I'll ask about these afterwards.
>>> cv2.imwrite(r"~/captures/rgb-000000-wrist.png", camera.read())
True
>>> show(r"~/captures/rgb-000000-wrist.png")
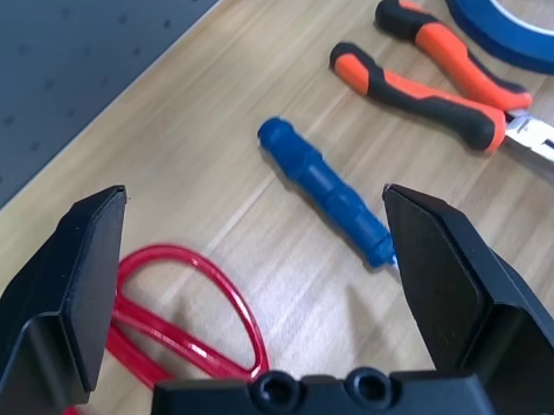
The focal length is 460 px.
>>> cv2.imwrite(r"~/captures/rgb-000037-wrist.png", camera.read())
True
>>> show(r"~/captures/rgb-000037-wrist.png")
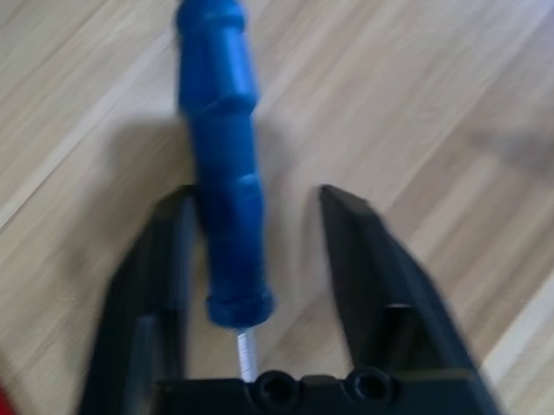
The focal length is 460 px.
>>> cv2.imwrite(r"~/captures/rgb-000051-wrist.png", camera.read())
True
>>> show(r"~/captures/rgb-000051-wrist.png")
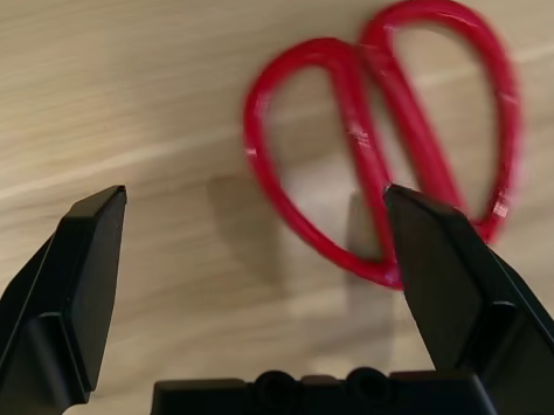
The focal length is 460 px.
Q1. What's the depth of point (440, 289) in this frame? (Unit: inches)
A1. 4.0

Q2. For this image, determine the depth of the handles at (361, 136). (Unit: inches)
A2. 5.9

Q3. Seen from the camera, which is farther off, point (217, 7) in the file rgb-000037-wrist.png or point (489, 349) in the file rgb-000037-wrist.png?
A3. point (489, 349) in the file rgb-000037-wrist.png

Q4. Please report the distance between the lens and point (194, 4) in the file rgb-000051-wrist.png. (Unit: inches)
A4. 6.0

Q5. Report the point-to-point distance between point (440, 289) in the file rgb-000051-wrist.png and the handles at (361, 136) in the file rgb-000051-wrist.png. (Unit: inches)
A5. 2.4

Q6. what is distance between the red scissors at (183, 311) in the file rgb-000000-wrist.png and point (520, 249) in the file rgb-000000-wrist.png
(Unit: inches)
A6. 6.5

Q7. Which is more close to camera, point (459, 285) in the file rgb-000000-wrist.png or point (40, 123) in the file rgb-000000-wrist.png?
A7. point (459, 285) in the file rgb-000000-wrist.png

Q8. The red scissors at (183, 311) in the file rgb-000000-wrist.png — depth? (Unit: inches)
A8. 8.7

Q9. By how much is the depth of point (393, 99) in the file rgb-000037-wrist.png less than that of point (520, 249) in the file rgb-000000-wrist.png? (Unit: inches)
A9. 3.5

